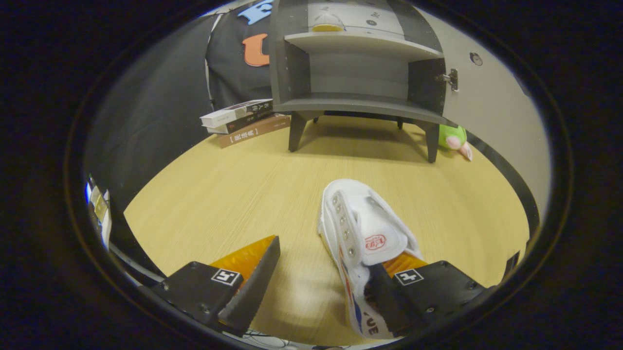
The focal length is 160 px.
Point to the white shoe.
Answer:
[362, 228]

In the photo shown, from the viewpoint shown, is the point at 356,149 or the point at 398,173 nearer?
the point at 398,173

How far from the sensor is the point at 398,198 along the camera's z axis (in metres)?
0.23

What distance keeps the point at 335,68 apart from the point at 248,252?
59.0cm

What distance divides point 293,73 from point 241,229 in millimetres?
398

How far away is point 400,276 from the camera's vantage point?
0.06 meters

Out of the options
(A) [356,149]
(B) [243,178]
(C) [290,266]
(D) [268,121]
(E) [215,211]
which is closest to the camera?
(C) [290,266]

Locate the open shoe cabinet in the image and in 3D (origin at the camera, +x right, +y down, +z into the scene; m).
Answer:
[357,105], at (0.078, -0.155, 0.259)

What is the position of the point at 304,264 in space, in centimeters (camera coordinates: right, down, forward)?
(-1.2, 10.6, 14.1)

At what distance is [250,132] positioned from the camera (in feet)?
1.50

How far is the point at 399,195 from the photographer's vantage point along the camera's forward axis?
0.764 ft

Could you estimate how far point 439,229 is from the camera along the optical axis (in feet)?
0.52

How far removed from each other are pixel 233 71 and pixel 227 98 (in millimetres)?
202

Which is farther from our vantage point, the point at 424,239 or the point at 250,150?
the point at 250,150

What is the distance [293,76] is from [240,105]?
0.880 ft

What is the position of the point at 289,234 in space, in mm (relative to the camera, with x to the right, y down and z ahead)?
(-32, 79, 177)

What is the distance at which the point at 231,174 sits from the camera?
0.29 meters

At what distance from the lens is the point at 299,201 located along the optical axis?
0.23 meters

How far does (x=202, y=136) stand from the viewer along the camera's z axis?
74.1cm
